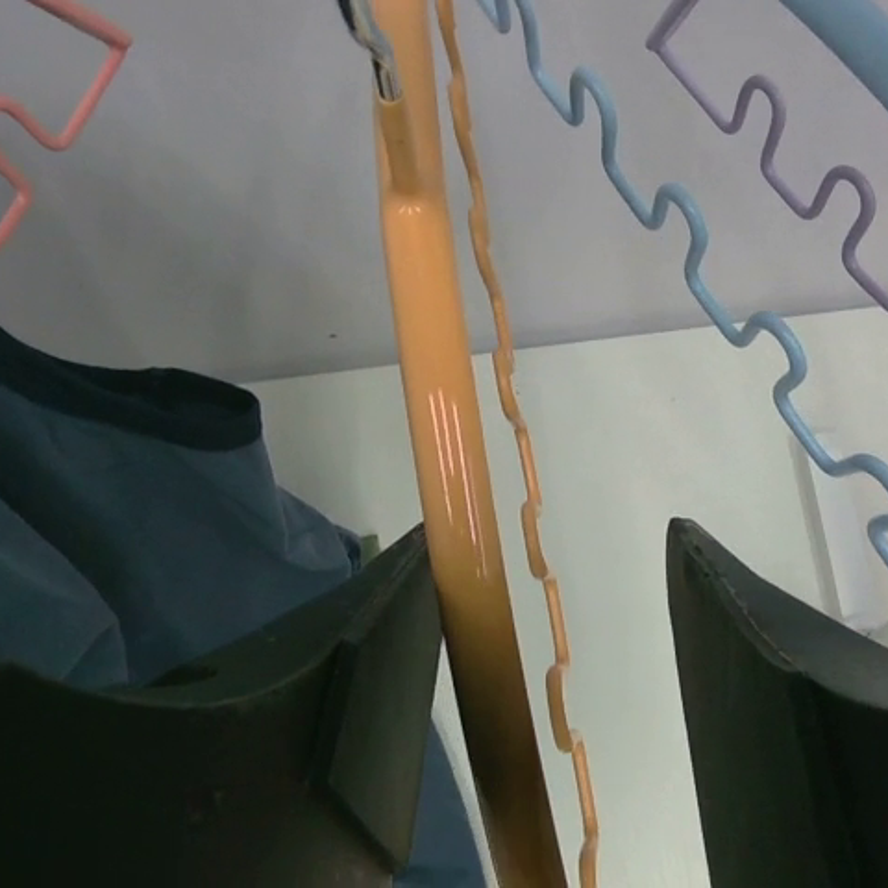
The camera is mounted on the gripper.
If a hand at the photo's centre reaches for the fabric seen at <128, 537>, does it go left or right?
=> left
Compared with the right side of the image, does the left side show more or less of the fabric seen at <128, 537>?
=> more
